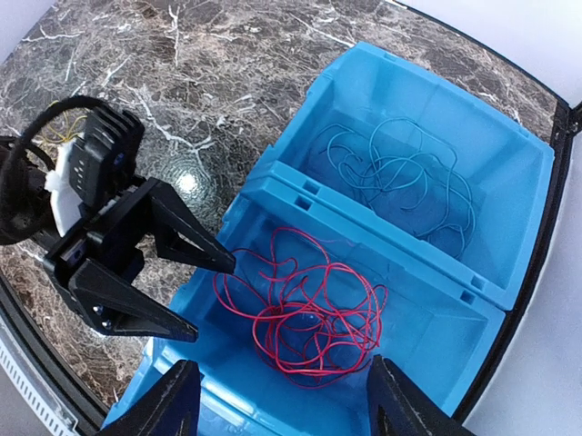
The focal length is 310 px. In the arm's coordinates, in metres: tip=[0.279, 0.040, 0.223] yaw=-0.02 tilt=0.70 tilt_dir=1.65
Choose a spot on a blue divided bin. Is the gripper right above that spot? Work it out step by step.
Blue divided bin: at (370, 88)
Spot straight below the gripper: (302, 324)
Error right in the image ≈ 0.074 m
Error up in the image ≈ 0.220 m
Image right, in the arm's axes = (cos(yaw), sin(yaw)) = (cos(-0.02), sin(-0.02)) = (1.000, -0.020)
Image up, in the arm's axes = (-sin(yaw), cos(yaw)) = (0.020, 1.000)
Move = error right · image right + error up · image up = 0.074 · (1.000, -0.020) + 0.220 · (0.020, 1.000) = (0.078, 0.219) m
Goal = tip + move = (0.279, 0.040) + (0.078, 0.219) = (0.357, 0.259) m
Distance to move = √(0.078² + 0.219²) = 0.232 m
Lined up (within 0.02 m)? 0.232 ≥ 0.02, so no
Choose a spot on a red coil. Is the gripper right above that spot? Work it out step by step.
Red coil: at (348, 331)
Spot straight below the gripper: (302, 324)
Error right in the image ≈ 0.045 m
Error up in the image ≈ -0.007 m
Image right, in the arm's axes = (cos(yaw), sin(yaw)) = (cos(-0.02), sin(-0.02)) = (1.000, -0.020)
Image up, in the arm's axes = (-sin(yaw), cos(yaw)) = (0.020, 1.000)
Move = error right · image right + error up · image up = 0.045 · (1.000, -0.020) + (-0.007) · (0.020, 1.000) = (0.045, -0.008) m
Goal = tip + move = (0.279, 0.040) + (0.045, -0.008) = (0.324, 0.032) m
Distance to move = √(0.045² + (-0.008)²) = 0.046 m
Lined up (within 0.02 m)? 0.046 ≥ 0.02, so no
